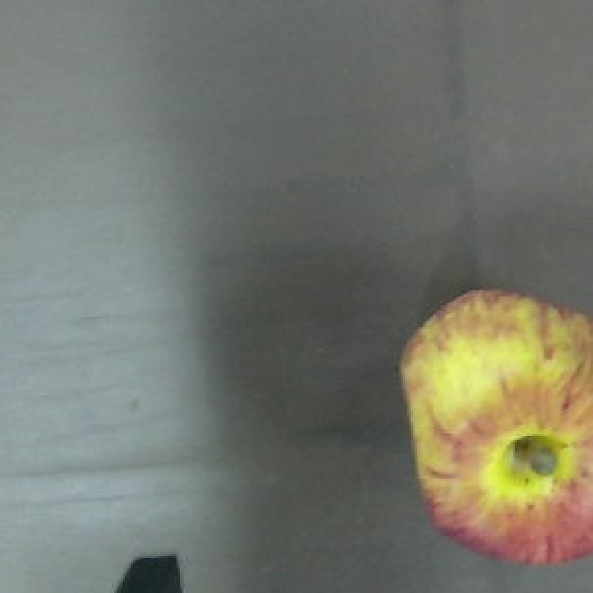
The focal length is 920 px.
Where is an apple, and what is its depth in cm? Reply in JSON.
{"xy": [523, 392], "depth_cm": 22.6}
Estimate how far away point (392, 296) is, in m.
0.287
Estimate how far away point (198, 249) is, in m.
0.285
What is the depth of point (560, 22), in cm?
27.2
